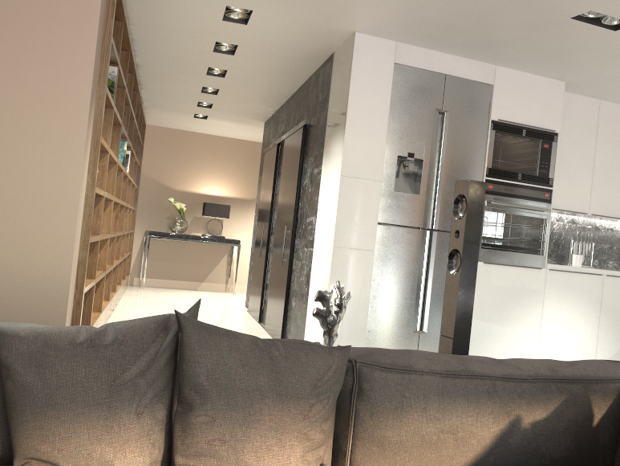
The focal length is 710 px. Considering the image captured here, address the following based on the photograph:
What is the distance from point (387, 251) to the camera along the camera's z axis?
518 centimetres

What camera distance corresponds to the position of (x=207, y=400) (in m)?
1.56

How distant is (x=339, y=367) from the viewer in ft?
5.87

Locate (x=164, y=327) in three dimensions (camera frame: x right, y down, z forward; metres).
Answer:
(-0.34, 0.22, 1.69)

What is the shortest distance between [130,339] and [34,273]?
8.40 ft

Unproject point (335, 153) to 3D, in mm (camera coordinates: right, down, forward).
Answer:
(193, -592, 5233)

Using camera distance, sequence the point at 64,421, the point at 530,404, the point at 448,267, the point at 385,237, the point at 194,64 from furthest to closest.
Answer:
1. the point at 194,64
2. the point at 385,237
3. the point at 448,267
4. the point at 530,404
5. the point at 64,421

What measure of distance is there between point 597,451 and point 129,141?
20.7 ft

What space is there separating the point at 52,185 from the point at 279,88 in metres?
3.70

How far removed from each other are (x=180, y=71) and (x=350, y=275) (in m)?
3.15

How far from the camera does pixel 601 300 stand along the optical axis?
5887 mm

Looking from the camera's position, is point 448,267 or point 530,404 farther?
point 448,267

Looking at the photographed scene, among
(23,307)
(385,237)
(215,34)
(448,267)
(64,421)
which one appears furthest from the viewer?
(215,34)

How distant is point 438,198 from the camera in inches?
209

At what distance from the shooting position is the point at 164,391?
1.63m

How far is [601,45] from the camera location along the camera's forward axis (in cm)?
466

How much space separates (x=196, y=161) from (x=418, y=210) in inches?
265

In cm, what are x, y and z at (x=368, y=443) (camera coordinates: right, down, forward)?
(16, 57, 189)

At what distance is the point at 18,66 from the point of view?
3.94 meters

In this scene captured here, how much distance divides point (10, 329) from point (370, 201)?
369 centimetres

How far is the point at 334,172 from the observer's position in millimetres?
5193

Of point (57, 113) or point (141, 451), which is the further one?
point (57, 113)

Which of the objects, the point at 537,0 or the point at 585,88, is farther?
the point at 585,88
